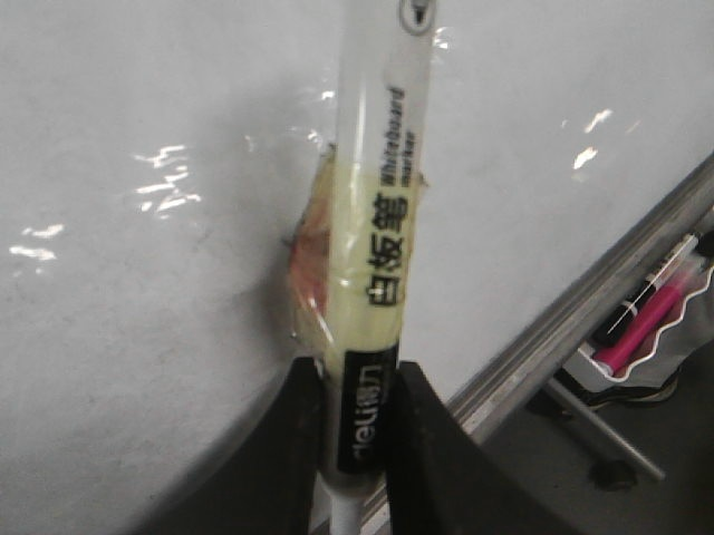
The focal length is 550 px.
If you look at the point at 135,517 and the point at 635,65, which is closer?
the point at 135,517

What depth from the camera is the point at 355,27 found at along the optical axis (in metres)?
0.079

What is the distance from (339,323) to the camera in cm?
9.1

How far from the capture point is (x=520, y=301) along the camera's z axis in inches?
7.29

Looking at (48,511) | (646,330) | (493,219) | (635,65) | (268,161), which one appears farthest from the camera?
(646,330)

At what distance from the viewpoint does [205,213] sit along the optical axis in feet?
0.391

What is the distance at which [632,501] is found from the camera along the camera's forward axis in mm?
1041

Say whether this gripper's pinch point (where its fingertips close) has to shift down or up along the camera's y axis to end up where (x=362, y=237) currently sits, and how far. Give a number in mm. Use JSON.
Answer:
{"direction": "up", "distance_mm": 34}

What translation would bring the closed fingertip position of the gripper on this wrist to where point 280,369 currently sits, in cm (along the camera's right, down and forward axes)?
(-1.8, -0.3, 1.6)

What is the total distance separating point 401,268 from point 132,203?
5.7 cm

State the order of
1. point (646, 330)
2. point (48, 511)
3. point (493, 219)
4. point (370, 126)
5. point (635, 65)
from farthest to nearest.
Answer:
point (646, 330)
point (635, 65)
point (493, 219)
point (48, 511)
point (370, 126)

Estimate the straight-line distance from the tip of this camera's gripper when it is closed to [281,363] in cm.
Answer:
2.4

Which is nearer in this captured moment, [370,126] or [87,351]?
[370,126]

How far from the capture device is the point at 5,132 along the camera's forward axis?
0.315 ft

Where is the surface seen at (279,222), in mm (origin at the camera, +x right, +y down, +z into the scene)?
(-19, -5, 130)

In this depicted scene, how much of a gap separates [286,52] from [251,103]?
0.015 m

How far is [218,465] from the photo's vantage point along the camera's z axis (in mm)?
124

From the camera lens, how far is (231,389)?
124 mm

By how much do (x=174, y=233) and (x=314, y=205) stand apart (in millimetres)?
34

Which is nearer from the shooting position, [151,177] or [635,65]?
[151,177]

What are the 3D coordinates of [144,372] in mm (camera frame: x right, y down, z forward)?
(-43, 26, 112)

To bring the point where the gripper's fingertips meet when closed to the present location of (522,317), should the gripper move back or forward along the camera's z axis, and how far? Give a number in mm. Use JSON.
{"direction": "forward", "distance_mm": 70}

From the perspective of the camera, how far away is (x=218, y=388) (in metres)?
0.122

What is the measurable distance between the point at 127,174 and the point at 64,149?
12 mm

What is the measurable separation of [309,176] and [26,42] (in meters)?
0.062

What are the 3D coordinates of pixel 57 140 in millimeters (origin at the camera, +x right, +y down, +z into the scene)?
(-55, -19, 101)

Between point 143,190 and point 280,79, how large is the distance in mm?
41
